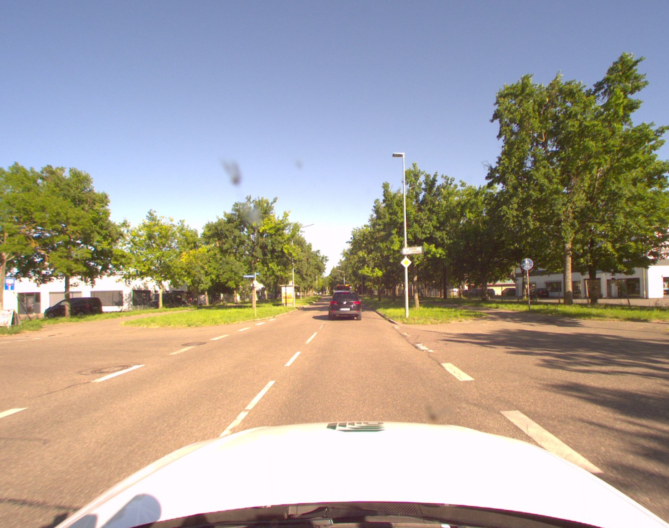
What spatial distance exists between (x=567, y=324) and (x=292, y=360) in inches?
467

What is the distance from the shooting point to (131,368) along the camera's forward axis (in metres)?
8.00

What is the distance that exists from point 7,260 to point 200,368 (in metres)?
19.3

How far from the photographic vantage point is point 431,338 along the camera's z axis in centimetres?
1099

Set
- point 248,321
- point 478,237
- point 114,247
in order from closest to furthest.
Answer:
point 248,321 → point 114,247 → point 478,237

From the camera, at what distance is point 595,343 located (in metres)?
9.44

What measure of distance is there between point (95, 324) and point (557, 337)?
24.1 metres

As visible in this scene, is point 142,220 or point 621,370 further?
point 142,220

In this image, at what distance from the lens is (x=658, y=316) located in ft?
43.0

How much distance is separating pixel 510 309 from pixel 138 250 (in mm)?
33232

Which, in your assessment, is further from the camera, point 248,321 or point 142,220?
point 142,220

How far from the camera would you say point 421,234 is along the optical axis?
2204 centimetres

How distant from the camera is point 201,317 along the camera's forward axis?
23.0 metres

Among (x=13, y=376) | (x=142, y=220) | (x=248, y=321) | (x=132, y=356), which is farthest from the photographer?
(x=142, y=220)

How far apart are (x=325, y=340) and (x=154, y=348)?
5.26m

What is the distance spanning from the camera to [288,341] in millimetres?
10927

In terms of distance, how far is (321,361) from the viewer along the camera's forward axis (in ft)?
25.4

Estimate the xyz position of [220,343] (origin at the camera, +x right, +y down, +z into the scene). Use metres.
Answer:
(-3.72, 2.58, 11.41)

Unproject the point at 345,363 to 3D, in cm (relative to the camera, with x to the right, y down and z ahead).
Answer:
(24, 211, 725)

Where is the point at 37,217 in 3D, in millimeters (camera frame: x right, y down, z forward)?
(-14907, -2237, 18431)

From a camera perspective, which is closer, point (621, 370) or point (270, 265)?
point (621, 370)

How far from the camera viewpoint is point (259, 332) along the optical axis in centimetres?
1442

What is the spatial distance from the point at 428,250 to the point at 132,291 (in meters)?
38.8
